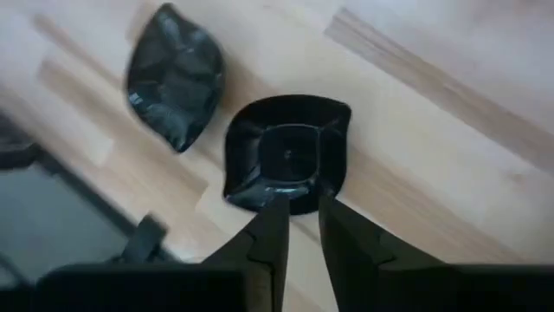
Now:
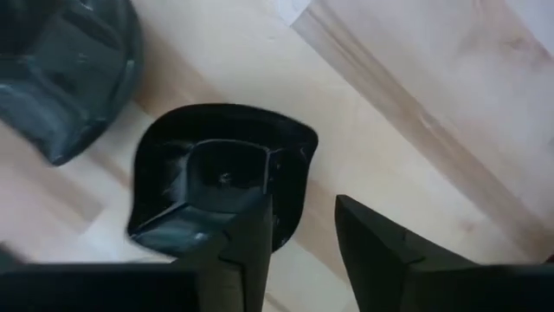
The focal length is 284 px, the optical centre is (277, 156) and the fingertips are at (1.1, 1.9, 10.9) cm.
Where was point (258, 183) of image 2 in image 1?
[313, 155]
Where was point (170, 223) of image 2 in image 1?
[251, 189]
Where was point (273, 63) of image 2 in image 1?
[315, 62]
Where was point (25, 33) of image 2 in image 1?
[158, 73]
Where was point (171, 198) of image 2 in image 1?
[250, 170]
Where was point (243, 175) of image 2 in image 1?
[301, 150]
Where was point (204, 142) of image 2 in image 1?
[270, 129]
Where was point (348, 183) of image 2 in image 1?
[386, 145]
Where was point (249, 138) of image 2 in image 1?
[302, 120]
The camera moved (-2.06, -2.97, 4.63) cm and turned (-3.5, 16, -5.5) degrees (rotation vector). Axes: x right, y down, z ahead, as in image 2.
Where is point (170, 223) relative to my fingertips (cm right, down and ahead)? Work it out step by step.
In image 1: (251, 189)
Lens distortion: small
Without the rotation = (251, 189) rotated by (3.5, -16, 5.5) degrees = (165, 166)
Parallax in y = 166 - 223 = -57 px
Pixels from centre = 166 - 156 = 10 px
Depth = (focal length · move down - pixels from centre · move ahead) / parallax = (284 · (-2.97) - 10 · 4.63) / (-57) = (-843.48 - 46.3) / (-57) = -889.78 / (-57) = 15.6 cm
Right of the camera = (x - centre x) · depth / focal length = (170 - 277) · 15.6 / 284 = -5.9 cm
Down from the camera = (y - centre y) · depth / focal length = (223 - 156) · 15.6 / 284 = 3.7 cm
Offset = (right, down, depth) - fingertips = (-5.9, 3.7, 15.6) - (1.1, 1.9, 10.9) = (-7.0, 1.8, 4.7) cm
Between the fingers? no
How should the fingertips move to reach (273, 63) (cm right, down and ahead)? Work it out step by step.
In image 1: (315, 62)
Lens distortion: small
Without the rotation = (315, 62) rotated by (3.5, -16, 5.5) degrees = (245, 43)
Parallax in x = 245 - 273 = -28 px
Pixels from centre = 245 - 277 = -32 px
Depth = (focal length · move right - pixels from centre · move ahead) / parallax = (284 · (-2.06) - (-32) · 4.63) / (-28) = (-585.04 - (-148.16)) / (-28) = -436.88 / (-28) = 15.6 cm
Right of the camera = (x - centre x) · depth / focal length = (273 - 277) · 15.6 / 284 = -0.2 cm
Down from the camera = (y - centre y) · depth / focal length = (63 - 156) · 15.6 / 284 = -5.1 cm
Offset = (right, down, depth) - fingertips = (-0.2, -5.1, 15.6) - (1.1, 1.9, 10.9) = (-1.3, -7.0, 4.7) cm
Between the fingers? no
